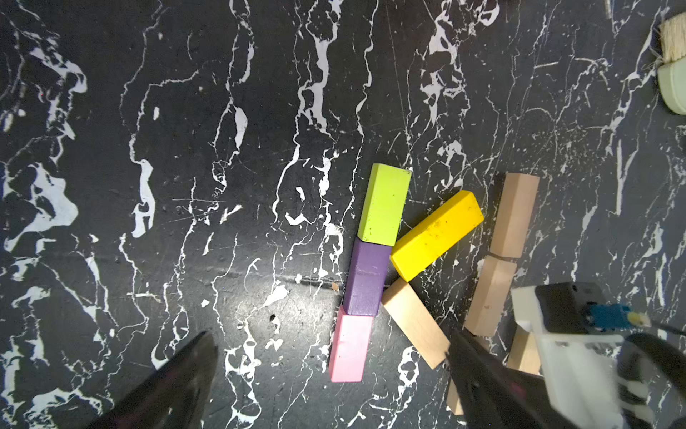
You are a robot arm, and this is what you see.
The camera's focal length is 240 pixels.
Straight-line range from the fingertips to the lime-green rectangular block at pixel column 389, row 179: 13.0 centimeters.
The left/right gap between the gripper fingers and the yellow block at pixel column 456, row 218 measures 10.6 centimeters right.
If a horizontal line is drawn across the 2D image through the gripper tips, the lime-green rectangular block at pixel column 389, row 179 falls above it.
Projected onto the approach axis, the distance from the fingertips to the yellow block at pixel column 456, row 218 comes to 12.4 centimeters.
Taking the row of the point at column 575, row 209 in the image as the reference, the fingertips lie below it.
